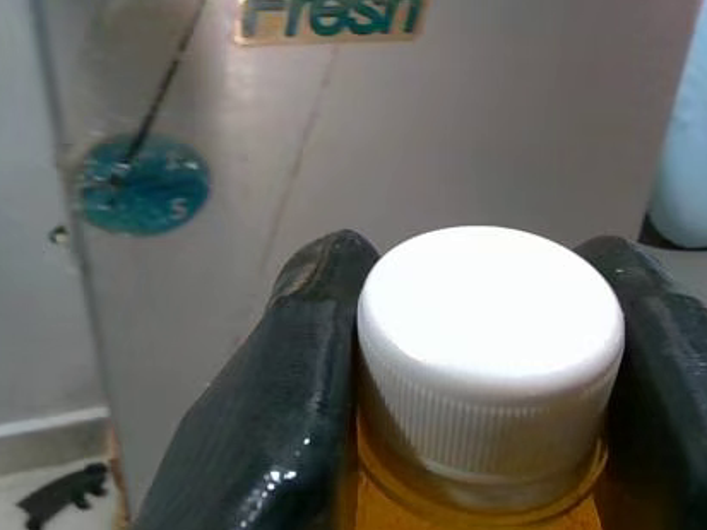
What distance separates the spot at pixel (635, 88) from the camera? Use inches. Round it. 19
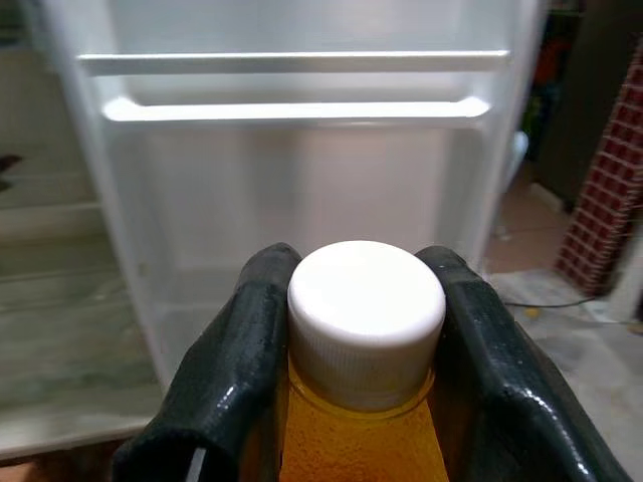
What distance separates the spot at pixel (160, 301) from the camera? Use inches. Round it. 17
